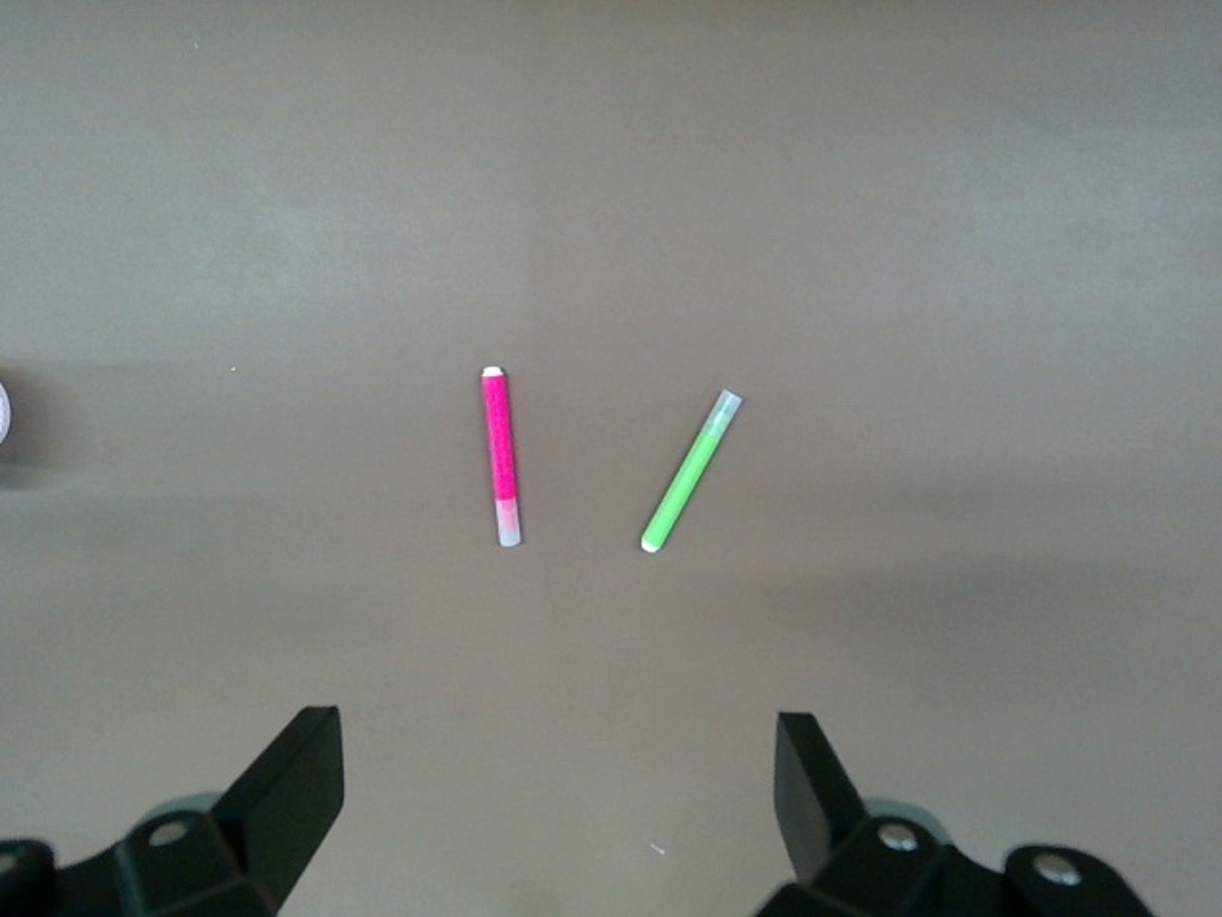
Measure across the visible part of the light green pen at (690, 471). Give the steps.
Actual size ≈ 13.3 cm
Endpoints: (647, 551), (733, 394)
Size in pixels = sqrt((733 - 647)^2 + (551 - 394)^2) = 179 px
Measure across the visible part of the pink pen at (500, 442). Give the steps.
Actual size ≈ 13.3 cm
Endpoints: (493, 367), (511, 545)
Size in pixels = sqrt((511 - 493)^2 + (545 - 367)^2) = 179 px
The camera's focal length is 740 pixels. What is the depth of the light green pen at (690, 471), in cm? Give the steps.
Distance from the camera = focal length * actual size / size in pixels = 740 * 13.3 / 179 = 55.0 cm
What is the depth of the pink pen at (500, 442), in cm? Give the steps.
Distance from the camera = focal length * actual size / size in pixels = 740 * 13.3 / 179 = 55.0 cm
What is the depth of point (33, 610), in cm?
57.7
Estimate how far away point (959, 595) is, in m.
0.568
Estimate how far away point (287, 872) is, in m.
0.123
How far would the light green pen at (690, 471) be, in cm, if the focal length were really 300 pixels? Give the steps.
Distance from the camera = focal length * actual size / size in pixels = 300 * 13.3 / 179 = 22.3 cm
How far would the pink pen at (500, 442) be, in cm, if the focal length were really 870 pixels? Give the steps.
Distance from the camera = focal length * actual size / size in pixels = 870 * 13.3 / 179 = 64.6 cm
